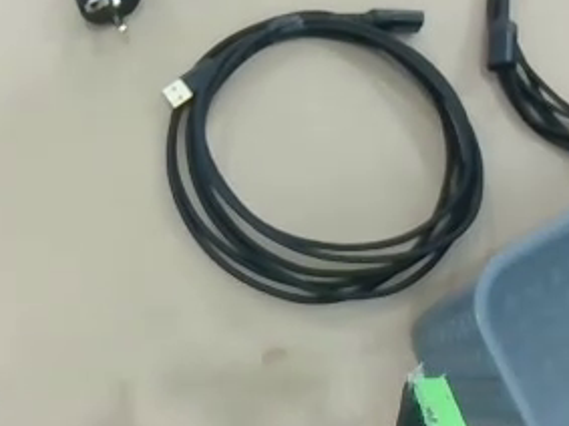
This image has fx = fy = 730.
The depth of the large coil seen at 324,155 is 15.9 in.
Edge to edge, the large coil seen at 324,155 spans 6.6 in.
